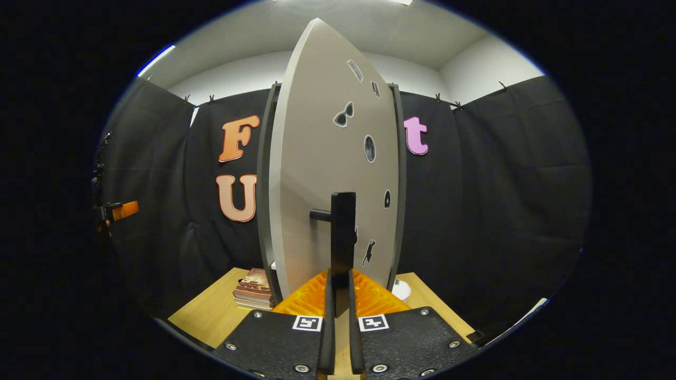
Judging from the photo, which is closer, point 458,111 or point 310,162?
point 310,162

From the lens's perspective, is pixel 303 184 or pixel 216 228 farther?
pixel 216 228

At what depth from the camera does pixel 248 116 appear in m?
0.733

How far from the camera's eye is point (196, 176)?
0.712 meters

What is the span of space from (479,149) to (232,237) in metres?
1.475

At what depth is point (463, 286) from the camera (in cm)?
65.1

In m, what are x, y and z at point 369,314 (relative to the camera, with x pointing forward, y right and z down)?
(0.073, 0.017, 0.078)

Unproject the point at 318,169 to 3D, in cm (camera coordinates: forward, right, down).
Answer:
(15.1, -1.9, -2.6)

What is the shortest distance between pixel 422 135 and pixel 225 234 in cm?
130.9

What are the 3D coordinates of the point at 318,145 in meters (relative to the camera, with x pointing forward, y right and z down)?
(0.150, -0.019, -0.050)

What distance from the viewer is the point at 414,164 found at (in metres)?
0.882

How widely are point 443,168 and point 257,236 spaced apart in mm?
1122

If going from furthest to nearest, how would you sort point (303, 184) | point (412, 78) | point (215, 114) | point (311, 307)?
point (412, 78) → point (215, 114) → point (303, 184) → point (311, 307)

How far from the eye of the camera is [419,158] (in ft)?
2.874

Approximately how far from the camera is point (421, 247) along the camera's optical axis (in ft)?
2.948

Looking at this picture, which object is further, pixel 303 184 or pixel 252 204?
pixel 252 204

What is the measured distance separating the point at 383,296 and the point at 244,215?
81.5 cm

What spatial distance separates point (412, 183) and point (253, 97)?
1067 millimetres

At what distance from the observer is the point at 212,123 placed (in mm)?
712

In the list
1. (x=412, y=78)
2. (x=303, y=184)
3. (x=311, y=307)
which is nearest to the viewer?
(x=311, y=307)

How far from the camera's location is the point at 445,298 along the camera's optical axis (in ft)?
2.460

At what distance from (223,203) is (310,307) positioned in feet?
2.885

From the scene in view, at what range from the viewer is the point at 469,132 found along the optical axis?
74.0 cm
